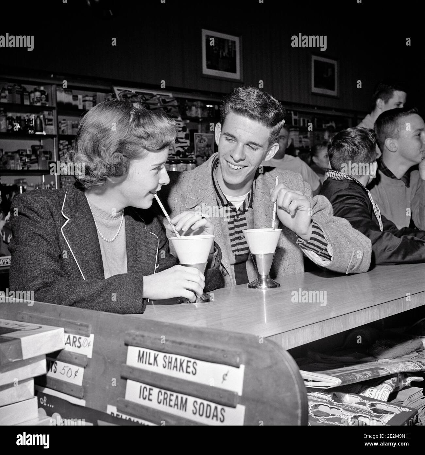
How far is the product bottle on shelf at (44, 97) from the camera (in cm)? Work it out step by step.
Endpoints: (42, 86), (44, 106)
Physical size ~ 22.3 cm
Size in the image = sqrt((44 - 42)**2 + (106 - 86)**2) = 20 px
Focal length ~ 500 px
Depth = focal length * physical size / size in the image = 500 * 22.3 / 20 = 557.5 cm
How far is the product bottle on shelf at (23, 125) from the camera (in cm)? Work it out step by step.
Endpoints: (22, 115), (24, 134)
Physical size ~ 20.9 cm
Size in the image = sqrt((24 - 22)**2 + (134 - 115)**2) = 19 px
Depth = focal length * physical size / size in the image = 500 * 20.9 / 19 = 550.0 cm
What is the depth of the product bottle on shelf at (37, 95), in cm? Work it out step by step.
Endpoints: (36, 88), (37, 105)
Physical size ~ 19.7 cm
Size in the image = sqrt((37 - 36)**2 + (105 - 88)**2) = 17 px
Depth = focal length * physical size / size in the image = 500 * 19.7 / 17 = 579.4 cm
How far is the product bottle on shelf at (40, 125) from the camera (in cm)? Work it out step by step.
Endpoints: (38, 114), (39, 134)
Physical size ~ 22.1 cm
Size in the image = sqrt((39 - 38)**2 + (134 - 114)**2) = 20 px
Depth = focal length * physical size / size in the image = 500 * 22.1 / 20 = 552.5 cm
